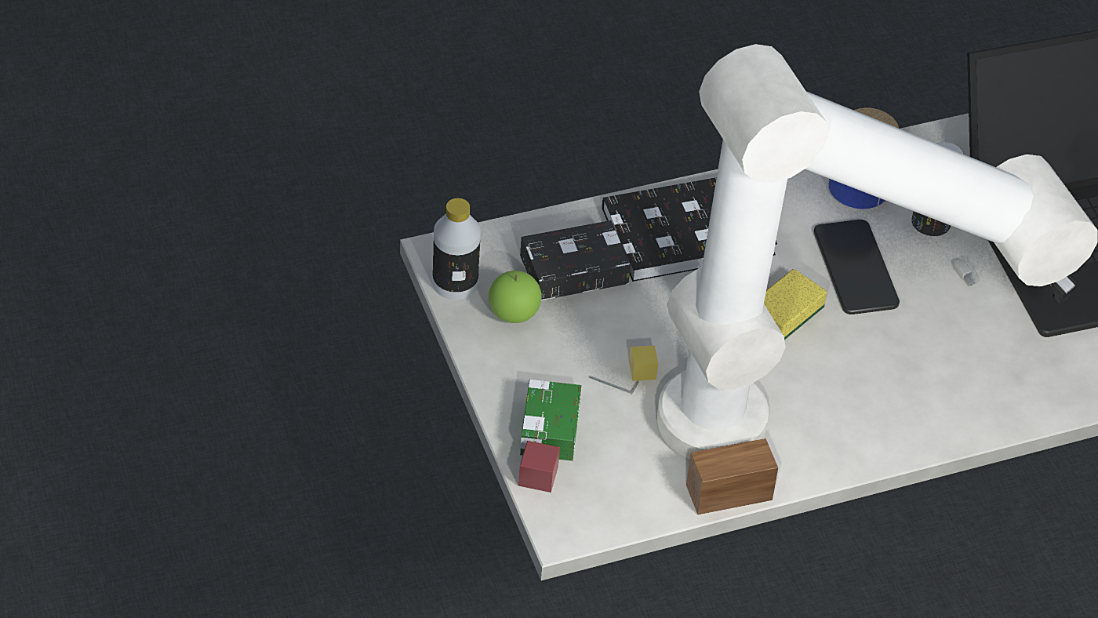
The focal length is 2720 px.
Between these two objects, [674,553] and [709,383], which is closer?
[709,383]

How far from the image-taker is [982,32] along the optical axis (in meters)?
5.222

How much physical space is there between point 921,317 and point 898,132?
0.544 metres

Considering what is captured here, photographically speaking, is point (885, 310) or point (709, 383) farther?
point (885, 310)

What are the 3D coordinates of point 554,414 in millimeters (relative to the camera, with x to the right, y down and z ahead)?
(7, 130, 3358)

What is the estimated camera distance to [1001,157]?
12.001 feet

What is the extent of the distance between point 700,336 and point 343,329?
4.932 ft

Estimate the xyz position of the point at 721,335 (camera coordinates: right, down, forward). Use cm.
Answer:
(20.4, 3.1, 320.8)

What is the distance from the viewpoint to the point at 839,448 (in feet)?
11.142

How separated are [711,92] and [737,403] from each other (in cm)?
48.4

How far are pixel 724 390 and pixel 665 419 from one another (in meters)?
0.102

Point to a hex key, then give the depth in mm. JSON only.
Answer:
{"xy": [616, 386], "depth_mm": 3442}

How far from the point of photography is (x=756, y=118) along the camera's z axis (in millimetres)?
2949

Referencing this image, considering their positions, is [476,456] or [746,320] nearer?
[746,320]

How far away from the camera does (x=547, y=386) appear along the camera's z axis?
3.388 meters

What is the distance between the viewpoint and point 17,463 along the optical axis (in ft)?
14.467

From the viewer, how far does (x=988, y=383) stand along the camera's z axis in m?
3.480

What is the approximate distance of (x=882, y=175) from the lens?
119.81 inches
